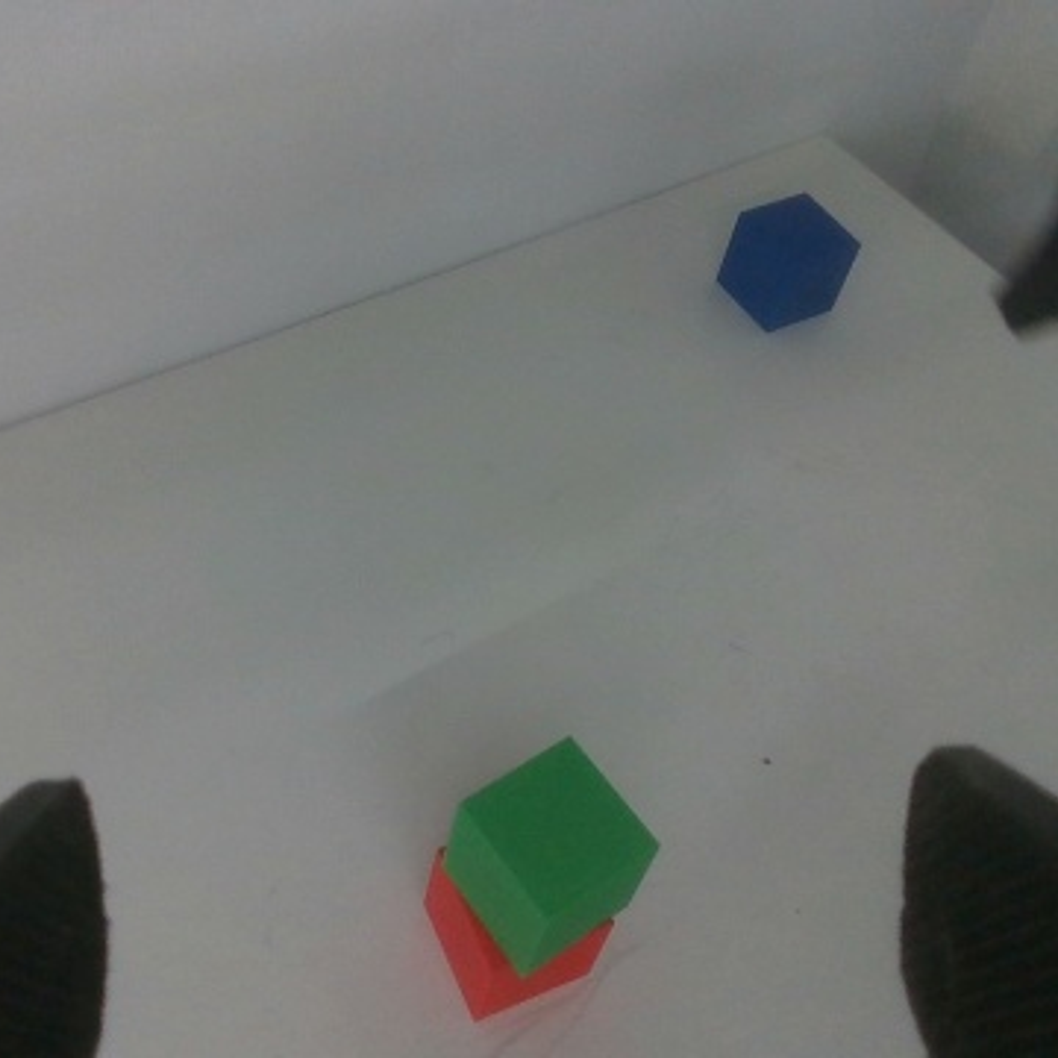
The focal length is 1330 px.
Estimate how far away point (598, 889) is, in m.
0.432
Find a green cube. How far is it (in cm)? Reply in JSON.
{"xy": [551, 847], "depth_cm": 43.5}
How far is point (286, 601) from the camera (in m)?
0.639
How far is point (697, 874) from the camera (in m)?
0.564
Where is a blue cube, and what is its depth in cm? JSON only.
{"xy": [794, 248], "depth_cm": 77.2}
